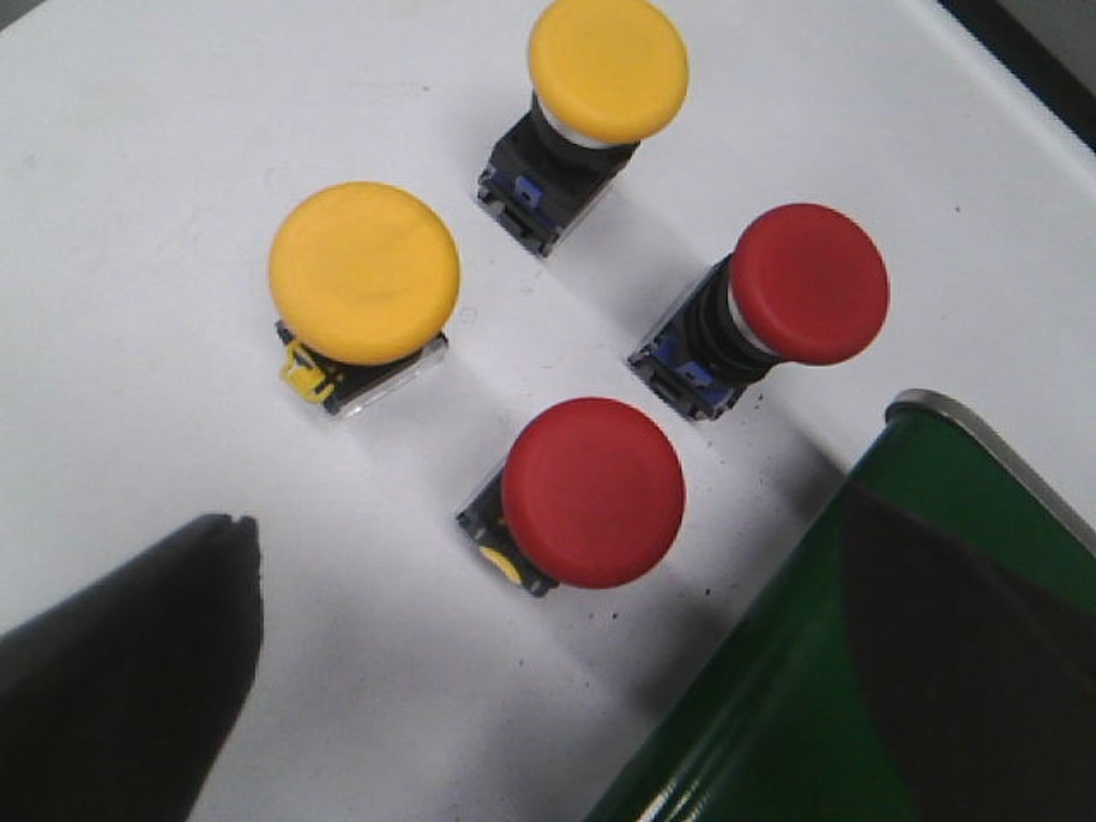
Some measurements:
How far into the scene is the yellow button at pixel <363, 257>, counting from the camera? Along the camera's viewing axis, the yellow button at pixel <363, 257> is 6.7 inches out.
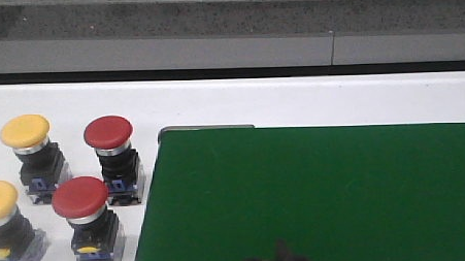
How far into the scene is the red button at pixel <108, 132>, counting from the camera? Along the camera's viewing axis, the red button at pixel <108, 132> is 16.1 inches out.
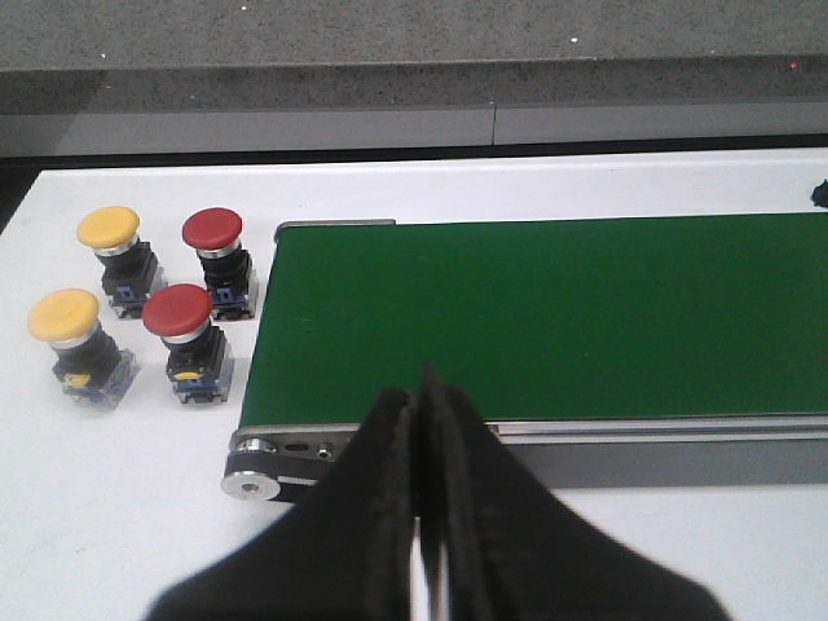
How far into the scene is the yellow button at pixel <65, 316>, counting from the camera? Along the camera's viewing axis, the yellow button at pixel <65, 316> is 14.2 inches out.
